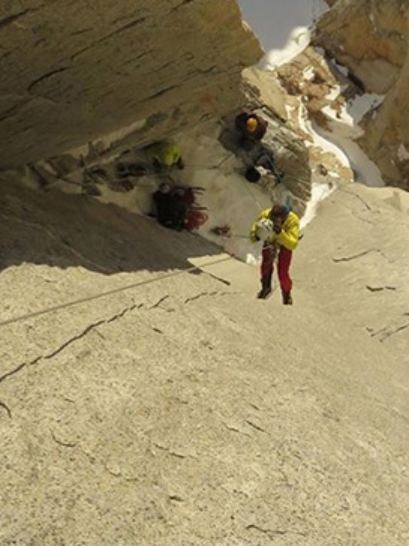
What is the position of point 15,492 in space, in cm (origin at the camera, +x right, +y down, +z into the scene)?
(-69, 82, 260)

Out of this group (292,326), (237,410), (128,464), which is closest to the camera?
(128,464)

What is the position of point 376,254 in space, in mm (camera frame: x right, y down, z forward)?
(2067, -227, 7731)

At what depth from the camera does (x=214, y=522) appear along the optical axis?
2.75 meters

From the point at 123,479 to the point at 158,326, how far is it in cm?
139

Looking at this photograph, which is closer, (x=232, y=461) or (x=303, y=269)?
(x=232, y=461)

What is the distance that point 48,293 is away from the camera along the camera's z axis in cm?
392

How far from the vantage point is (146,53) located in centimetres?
514

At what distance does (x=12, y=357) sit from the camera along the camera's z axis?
3.28 meters

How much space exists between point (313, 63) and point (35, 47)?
15438mm

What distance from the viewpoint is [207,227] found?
8.35 metres

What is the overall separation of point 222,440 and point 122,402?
1.68ft

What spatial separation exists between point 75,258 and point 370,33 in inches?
578

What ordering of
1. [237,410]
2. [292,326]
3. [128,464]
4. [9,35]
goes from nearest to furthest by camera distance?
[128,464] → [237,410] → [9,35] → [292,326]

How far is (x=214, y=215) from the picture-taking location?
846 centimetres

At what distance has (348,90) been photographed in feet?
58.6

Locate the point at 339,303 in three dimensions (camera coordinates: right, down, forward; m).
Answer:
(1.49, 0.34, 7.16)

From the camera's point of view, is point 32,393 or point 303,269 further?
point 303,269

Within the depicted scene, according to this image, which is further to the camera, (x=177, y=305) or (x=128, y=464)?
(x=177, y=305)

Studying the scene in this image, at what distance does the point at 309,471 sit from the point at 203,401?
657 millimetres

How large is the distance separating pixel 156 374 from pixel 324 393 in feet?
3.64

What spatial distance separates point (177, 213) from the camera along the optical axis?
7.67 m

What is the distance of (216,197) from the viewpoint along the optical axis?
28.1 ft
